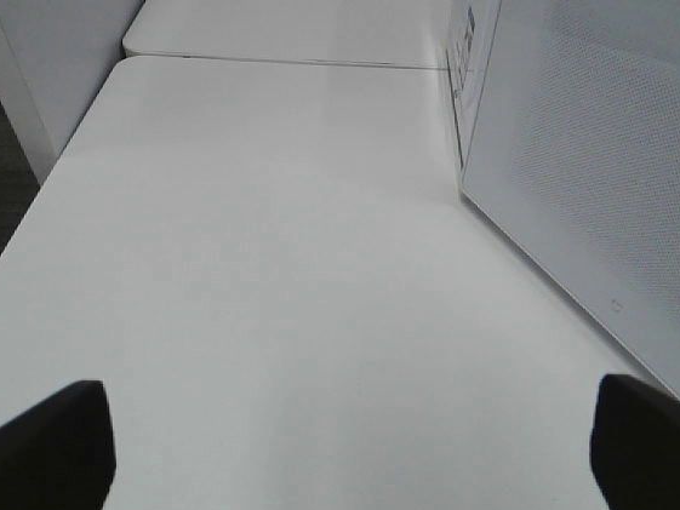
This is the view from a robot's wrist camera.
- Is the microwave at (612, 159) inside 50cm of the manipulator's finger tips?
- yep
